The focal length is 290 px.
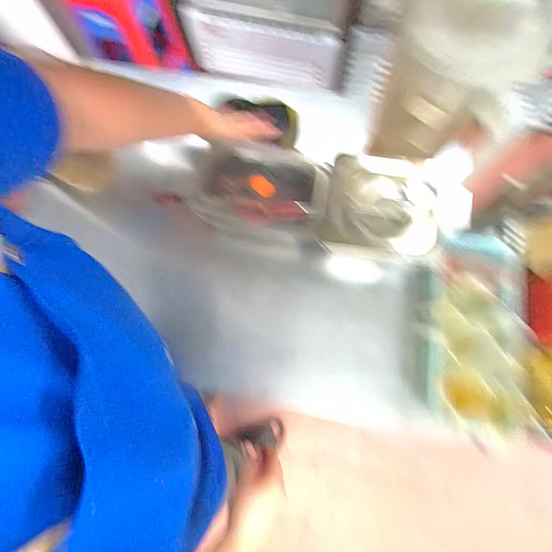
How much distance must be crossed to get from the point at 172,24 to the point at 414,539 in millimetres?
2516

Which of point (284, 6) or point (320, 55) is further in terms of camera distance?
point (320, 55)

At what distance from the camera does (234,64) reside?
1.52m

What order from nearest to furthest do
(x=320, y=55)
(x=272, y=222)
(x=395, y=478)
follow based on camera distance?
1. (x=272, y=222)
2. (x=395, y=478)
3. (x=320, y=55)

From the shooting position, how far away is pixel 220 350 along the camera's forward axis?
91.7 centimetres

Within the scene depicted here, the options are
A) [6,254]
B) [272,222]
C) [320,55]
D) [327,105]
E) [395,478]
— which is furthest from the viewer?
[327,105]

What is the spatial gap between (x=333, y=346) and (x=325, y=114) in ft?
4.45

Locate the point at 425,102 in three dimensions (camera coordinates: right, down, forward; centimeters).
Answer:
(18.8, -21.8, 36.1)

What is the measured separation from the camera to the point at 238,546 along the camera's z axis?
0.36m

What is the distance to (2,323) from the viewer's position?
17.3 cm

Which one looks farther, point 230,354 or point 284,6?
point 284,6

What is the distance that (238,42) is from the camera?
141.4cm

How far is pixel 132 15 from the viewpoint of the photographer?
122.9 centimetres

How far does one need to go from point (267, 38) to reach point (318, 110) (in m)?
0.42

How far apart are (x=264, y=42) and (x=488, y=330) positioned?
1.59m

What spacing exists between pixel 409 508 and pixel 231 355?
100.7 centimetres

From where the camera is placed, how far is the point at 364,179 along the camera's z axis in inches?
17.19

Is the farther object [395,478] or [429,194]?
[395,478]

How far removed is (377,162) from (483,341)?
0.31m

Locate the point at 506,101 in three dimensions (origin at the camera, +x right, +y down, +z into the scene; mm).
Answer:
(268, -203, 335)

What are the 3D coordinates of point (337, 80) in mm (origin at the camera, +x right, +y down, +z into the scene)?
(314, -1002, 1480)

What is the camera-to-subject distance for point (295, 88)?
156.9 cm

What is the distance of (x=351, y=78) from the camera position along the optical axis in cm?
144.0
